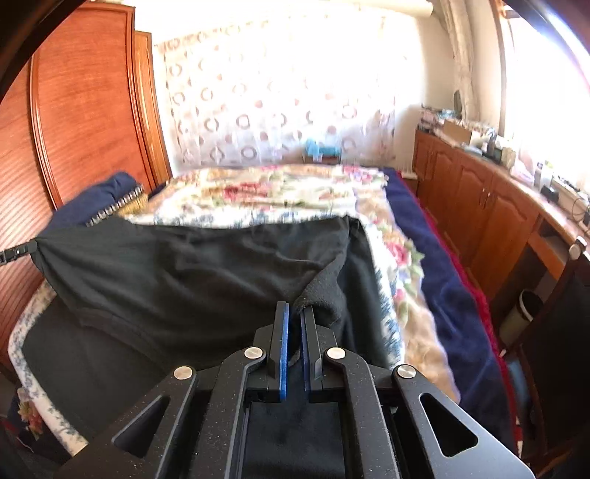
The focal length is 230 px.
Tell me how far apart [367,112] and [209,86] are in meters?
1.409

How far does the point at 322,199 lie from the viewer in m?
1.153

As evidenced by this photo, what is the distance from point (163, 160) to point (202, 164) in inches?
16.26

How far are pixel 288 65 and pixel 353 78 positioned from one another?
0.552 m

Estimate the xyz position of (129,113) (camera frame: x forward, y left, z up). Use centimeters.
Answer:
(92.2, 93.8, 80.7)

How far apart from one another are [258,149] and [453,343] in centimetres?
206.7

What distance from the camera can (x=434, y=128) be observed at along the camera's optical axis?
142.1cm

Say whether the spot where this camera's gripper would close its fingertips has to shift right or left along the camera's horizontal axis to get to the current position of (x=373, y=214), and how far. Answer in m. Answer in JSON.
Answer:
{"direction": "right", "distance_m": 0.376}

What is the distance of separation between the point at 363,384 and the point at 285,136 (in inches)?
84.29

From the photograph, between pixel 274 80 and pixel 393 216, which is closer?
pixel 393 216

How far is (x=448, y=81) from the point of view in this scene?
50.52 inches

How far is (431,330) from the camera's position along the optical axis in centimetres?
53.5

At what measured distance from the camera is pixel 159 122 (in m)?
1.719

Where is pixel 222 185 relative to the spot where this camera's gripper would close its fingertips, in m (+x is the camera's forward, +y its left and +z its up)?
(1.228, 0.428, 0.450)

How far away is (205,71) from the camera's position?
1504 mm

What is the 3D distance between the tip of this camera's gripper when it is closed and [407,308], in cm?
58.1

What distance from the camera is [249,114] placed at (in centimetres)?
178.2

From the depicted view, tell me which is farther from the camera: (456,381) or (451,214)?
(451,214)

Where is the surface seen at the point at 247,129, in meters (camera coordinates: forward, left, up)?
(1.880, 0.396, 1.111)

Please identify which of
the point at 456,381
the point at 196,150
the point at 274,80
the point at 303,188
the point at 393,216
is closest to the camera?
the point at 456,381

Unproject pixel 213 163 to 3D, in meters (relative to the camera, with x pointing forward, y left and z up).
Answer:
(2.098, 0.773, 0.879)

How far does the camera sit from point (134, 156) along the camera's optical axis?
107.3cm

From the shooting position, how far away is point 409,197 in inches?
46.90

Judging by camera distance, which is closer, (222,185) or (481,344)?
(481,344)

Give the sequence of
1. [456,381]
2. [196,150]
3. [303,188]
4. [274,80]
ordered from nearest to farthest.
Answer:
[456,381] → [303,188] → [274,80] → [196,150]

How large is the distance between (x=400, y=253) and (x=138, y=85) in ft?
5.521

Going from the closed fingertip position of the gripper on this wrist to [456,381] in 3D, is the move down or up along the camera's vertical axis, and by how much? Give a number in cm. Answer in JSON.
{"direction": "down", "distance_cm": 28.7}
